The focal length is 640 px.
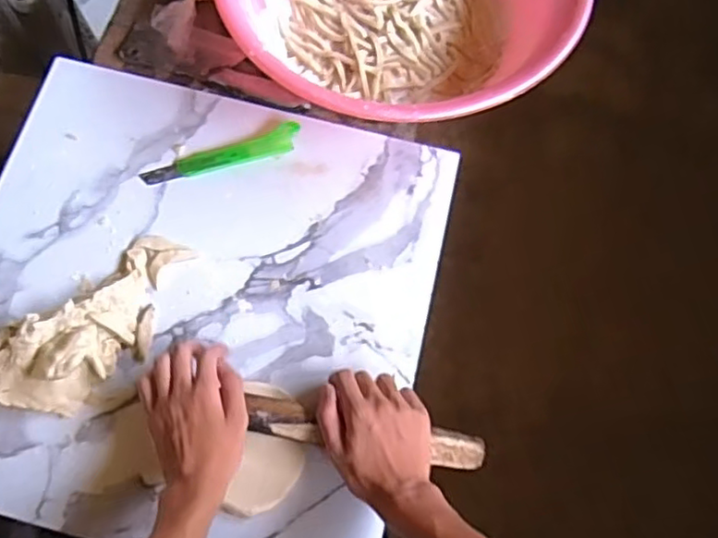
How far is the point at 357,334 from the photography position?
677 mm

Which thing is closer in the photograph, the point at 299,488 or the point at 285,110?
the point at 299,488

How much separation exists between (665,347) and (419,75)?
1.267 meters

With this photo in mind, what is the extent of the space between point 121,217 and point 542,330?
4.280 ft

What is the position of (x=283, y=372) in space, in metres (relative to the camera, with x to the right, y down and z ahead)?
(-0.078, 0.105, 0.655)

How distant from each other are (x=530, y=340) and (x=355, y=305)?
114.2 cm

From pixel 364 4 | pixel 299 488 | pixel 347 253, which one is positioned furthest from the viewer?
pixel 364 4

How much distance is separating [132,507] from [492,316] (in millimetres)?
1239

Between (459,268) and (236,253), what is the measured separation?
106.5 centimetres

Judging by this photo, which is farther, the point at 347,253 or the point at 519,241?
the point at 519,241

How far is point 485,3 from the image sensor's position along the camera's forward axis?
848mm

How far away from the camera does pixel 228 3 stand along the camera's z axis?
2.230 ft

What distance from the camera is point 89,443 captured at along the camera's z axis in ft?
2.019

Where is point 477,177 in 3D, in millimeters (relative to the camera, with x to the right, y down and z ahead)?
(313, -248, 1761)

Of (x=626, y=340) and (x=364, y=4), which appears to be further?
(x=626, y=340)

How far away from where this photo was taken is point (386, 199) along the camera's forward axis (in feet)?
2.406

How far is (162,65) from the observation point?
762mm

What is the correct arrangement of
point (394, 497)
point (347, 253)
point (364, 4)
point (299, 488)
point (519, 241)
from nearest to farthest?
point (394, 497) < point (299, 488) < point (347, 253) < point (364, 4) < point (519, 241)

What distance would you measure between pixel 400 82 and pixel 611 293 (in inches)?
47.76

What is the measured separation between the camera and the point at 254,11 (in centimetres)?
75.6

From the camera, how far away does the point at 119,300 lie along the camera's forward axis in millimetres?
646

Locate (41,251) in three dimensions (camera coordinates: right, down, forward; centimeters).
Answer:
(-34.6, -1.9, 67.2)

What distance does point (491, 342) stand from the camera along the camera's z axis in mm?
1683
